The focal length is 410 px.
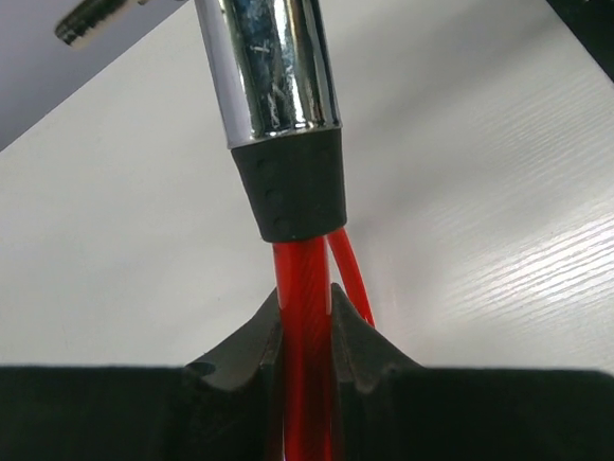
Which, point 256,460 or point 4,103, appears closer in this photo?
point 256,460

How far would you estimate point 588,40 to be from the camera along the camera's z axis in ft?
0.971

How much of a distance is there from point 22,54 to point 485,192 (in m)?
0.545

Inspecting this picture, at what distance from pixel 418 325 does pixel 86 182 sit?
1.294 ft

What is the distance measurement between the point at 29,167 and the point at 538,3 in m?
0.572

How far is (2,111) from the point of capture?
557mm

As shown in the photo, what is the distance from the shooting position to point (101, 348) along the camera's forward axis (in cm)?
41.1

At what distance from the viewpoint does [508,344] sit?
265 mm

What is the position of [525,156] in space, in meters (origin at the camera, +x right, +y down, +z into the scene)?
(0.154, -0.052, 0.284)

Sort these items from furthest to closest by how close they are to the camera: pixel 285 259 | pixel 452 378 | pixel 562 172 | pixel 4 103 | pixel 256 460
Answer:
pixel 4 103 > pixel 562 172 > pixel 285 259 > pixel 256 460 > pixel 452 378

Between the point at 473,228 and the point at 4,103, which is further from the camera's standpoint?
the point at 4,103

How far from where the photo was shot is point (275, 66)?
77 mm

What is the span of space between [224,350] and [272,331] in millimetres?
15

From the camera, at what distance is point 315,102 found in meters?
0.079

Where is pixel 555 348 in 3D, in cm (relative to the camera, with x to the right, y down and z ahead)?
(15.8, 7.5, 25.3)

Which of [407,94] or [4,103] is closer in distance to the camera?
[407,94]

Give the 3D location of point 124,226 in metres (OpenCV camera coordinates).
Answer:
(-0.190, -0.004, 0.432)

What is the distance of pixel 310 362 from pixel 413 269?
218mm

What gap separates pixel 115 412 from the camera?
0.107ft

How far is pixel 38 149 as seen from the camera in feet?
1.708

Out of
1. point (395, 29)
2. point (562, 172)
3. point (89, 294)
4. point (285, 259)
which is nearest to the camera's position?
point (285, 259)

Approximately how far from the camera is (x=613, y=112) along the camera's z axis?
267 millimetres

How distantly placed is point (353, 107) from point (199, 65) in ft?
0.609
